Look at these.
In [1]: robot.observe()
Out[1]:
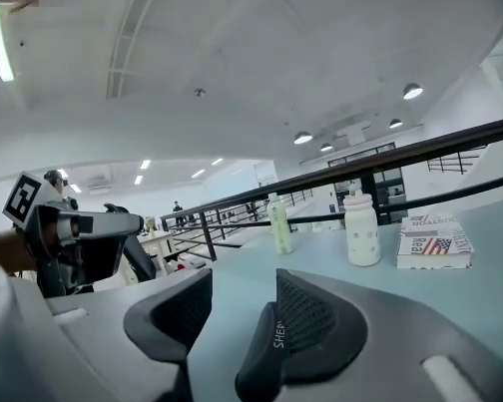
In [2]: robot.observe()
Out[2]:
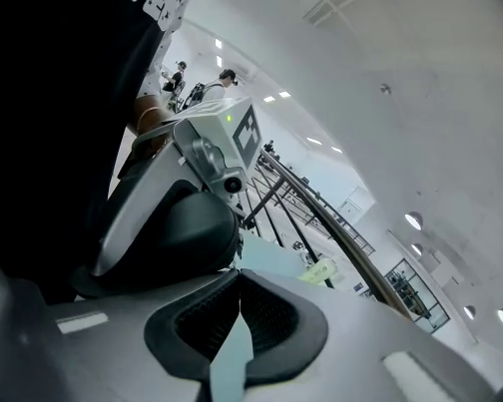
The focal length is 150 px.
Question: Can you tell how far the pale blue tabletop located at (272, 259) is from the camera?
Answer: 0.62 metres.

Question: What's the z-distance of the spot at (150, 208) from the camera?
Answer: 0.08 metres.

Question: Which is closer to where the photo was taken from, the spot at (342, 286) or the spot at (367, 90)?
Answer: The spot at (367, 90).

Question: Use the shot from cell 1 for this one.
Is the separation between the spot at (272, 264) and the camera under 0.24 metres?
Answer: No.

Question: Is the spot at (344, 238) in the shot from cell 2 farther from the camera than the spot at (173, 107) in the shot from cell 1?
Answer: No.

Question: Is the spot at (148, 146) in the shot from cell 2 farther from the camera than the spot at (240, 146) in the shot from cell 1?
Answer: No.

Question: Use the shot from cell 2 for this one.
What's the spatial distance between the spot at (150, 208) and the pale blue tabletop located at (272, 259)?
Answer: 0.61 metres.

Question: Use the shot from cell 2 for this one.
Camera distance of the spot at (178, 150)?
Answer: 0.10 metres.

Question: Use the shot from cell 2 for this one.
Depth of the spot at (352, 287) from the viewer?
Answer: 6.16 metres.

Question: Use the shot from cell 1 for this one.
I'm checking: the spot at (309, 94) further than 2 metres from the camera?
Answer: Yes.

